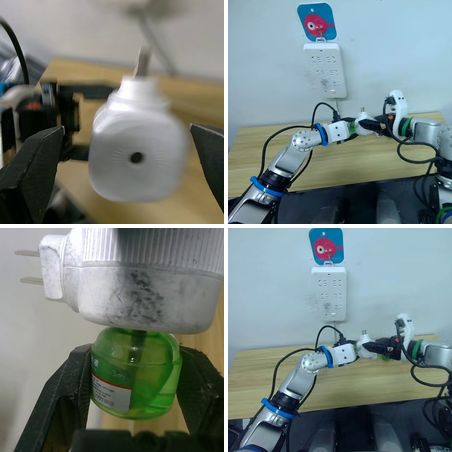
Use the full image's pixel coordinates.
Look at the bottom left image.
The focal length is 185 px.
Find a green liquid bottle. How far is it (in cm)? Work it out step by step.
Position in the image: (133, 378)
Endpoints: (91, 369), (178, 380)
Apparent span = sqrt((178 - 91)^2 + (380 - 369)^2) = 88 px
Physical span ≈ 3.6 cm
Distance = focal length * physical span / apparent span = 185 * 3.6 / 88 = 7.6 cm
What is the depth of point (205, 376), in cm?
6.7
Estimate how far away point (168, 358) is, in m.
0.071
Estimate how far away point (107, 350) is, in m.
0.072
